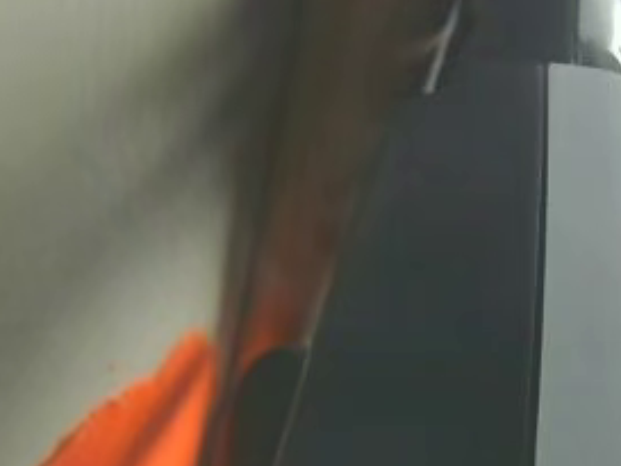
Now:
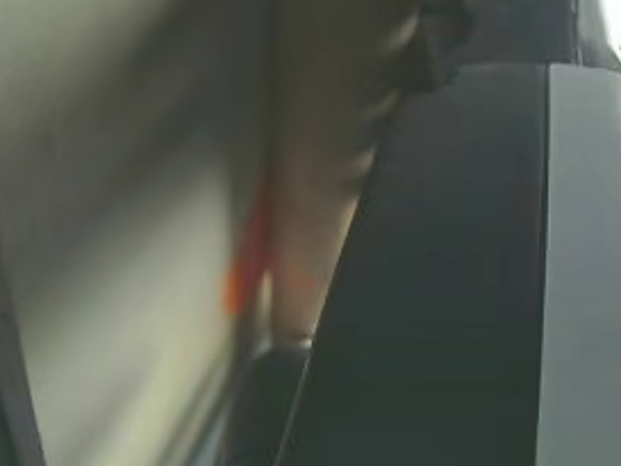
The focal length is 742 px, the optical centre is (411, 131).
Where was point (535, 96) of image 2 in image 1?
on the gripper
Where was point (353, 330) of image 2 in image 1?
on the gripper
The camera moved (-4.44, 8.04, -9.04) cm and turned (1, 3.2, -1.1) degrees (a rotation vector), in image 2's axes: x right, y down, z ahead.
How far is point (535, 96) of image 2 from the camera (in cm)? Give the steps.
Match in image 1: it moves with the camera, so can't triangulate
Estimated depth: about 7.3 cm
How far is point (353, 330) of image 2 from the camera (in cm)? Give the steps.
Match in image 1: it moves with the camera, so can't triangulate
Estimated depth: about 6.0 cm
